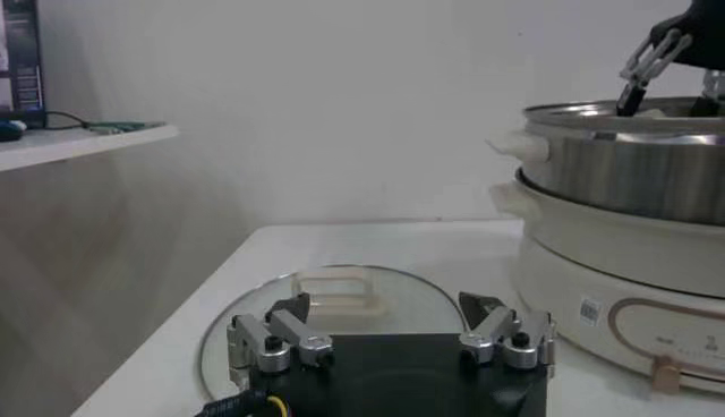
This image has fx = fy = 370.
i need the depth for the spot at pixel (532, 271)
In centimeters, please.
~39.2 centimeters

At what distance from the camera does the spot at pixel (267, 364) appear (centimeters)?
~14.7 centimeters

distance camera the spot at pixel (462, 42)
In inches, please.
~24.6 inches

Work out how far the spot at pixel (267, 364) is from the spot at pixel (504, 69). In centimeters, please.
~63.6 centimeters

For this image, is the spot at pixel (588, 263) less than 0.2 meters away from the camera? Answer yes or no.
no

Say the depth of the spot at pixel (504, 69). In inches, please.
~24.9 inches

